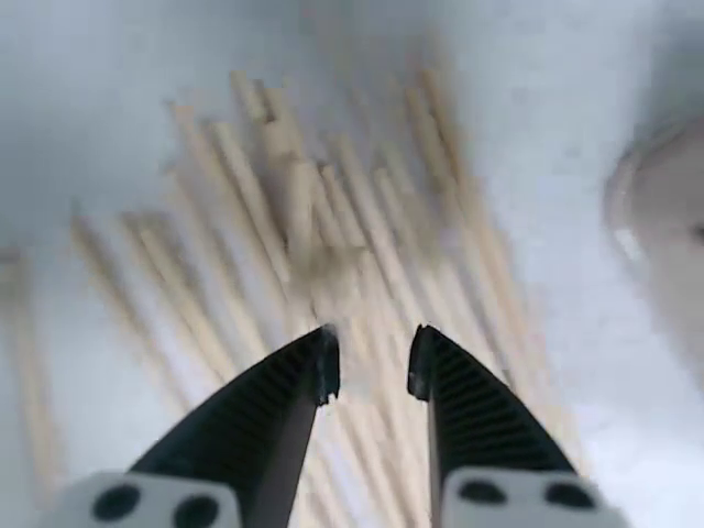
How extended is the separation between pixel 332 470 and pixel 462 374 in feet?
0.25

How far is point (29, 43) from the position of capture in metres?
0.13

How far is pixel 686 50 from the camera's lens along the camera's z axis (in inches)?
5.44

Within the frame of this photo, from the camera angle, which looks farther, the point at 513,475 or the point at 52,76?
the point at 52,76

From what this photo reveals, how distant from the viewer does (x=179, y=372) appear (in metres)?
0.15

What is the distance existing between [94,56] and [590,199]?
143mm

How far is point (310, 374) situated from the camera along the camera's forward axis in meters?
0.12

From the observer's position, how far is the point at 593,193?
0.15 metres

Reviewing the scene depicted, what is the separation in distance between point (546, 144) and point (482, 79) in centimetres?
2.6

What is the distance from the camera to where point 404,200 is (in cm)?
14.8

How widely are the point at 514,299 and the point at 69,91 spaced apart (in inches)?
5.46

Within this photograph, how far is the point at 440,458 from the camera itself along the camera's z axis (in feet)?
0.29

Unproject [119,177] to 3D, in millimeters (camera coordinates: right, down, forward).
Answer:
(-68, -24, 140)

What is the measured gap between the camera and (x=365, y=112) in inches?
5.64

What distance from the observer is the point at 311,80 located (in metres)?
0.14

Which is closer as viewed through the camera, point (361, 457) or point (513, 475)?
point (513, 475)

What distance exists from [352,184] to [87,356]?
9.6 cm

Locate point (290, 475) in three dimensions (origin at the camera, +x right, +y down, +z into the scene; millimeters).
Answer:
(-15, 44, 103)

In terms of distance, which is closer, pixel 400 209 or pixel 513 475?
pixel 513 475

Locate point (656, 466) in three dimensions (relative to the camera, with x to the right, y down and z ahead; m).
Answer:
(0.104, 0.071, 0.175)

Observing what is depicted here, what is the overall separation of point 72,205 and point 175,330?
0.151 ft
